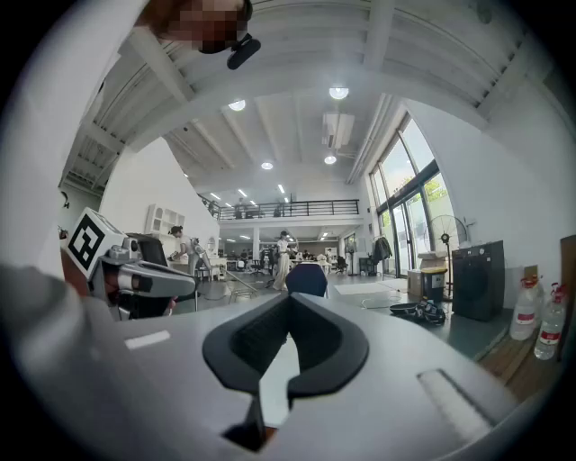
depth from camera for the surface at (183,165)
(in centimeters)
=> 632.7cm
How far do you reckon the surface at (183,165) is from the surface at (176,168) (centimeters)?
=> 490.9cm
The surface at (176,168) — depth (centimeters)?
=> 303.3cm
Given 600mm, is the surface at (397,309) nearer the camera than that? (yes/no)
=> no
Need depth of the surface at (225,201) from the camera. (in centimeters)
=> 820.2cm
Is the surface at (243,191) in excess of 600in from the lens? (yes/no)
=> no
